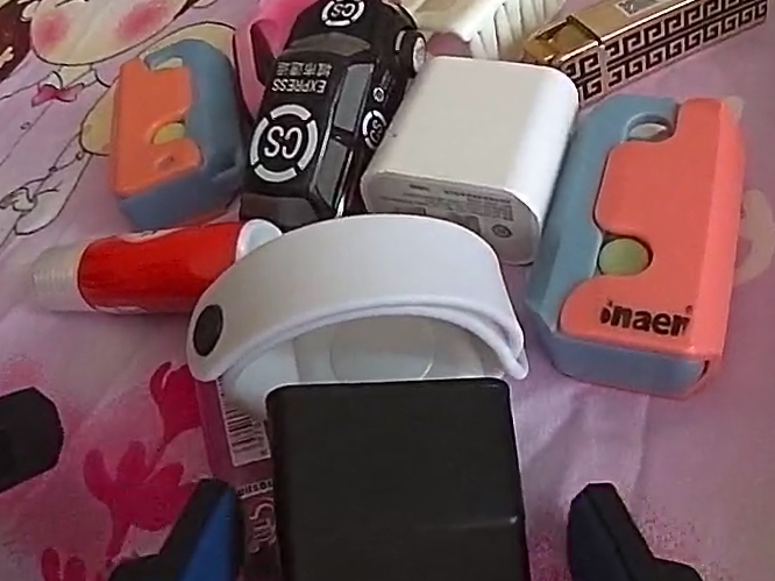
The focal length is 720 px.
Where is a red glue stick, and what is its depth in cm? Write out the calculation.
Pixel: (154, 269)
Edge pixels: (151, 231), (163, 314)
Span in the image = √((163 − 151)² + (314 − 231)²) = 84 px
Physical span ≈ 2.0 cm
Depth = focal length × physical span ÷ span in the image = 720 × 2.0 ÷ 84 = 17.1 cm
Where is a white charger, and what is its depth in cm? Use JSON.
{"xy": [471, 155], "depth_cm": 15.4}
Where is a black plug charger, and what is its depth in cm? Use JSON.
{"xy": [402, 533], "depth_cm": 10.9}
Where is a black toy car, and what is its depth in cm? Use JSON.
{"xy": [322, 110], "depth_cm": 16.2}
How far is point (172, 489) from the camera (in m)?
0.153
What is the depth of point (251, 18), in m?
0.222
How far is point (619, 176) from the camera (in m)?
0.151
